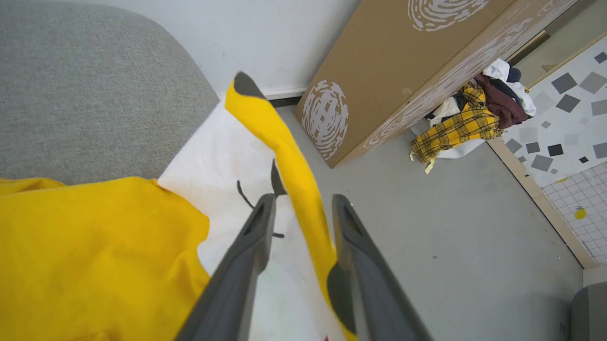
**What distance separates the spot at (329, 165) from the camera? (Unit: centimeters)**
74.0 cm, roughly.

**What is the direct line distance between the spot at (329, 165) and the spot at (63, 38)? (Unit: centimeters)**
Somewhere around 61.6 cm.

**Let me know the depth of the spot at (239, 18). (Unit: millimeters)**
The spot at (239, 18) sits about 460 mm away.

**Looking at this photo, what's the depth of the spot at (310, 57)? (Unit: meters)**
The camera is 0.651 m from the spot at (310, 57).

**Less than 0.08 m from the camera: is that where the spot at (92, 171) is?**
No.

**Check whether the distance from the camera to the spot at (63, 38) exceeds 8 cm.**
Yes.

